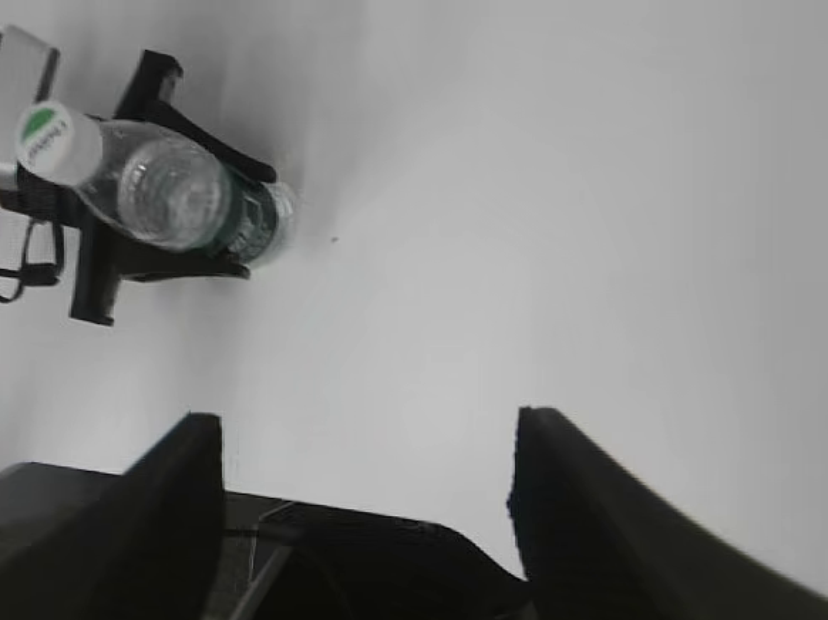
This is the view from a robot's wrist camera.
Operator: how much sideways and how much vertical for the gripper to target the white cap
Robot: left by 0.130 meters, up by 0.016 meters
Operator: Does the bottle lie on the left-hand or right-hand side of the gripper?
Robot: left
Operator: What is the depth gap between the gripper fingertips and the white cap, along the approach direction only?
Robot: 0.211 meters
